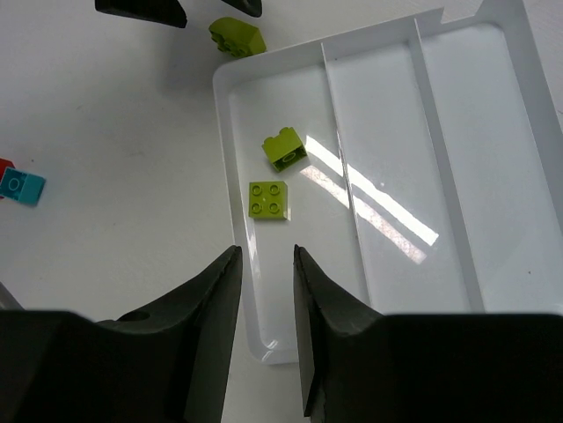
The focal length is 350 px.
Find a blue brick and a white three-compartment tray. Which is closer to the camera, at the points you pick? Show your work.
Blue brick: at (22, 187), depth ≈ 36.7 cm
White three-compartment tray: at (427, 198), depth ≈ 29.6 cm
Comparison: 29.6 < 36.7
Closer to the camera: white three-compartment tray
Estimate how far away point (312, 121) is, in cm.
32.6
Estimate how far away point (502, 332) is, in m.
0.032
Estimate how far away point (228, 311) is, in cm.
12.1
